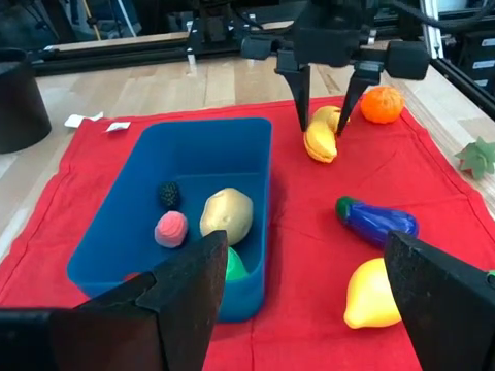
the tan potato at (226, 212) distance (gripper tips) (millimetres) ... 177
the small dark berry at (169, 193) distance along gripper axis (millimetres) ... 210
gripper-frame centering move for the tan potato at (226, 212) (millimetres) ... left 54, then down 58
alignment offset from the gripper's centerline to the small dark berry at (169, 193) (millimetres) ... left 118, then down 60
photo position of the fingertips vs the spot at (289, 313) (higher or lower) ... higher
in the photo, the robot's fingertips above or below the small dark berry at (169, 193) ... below
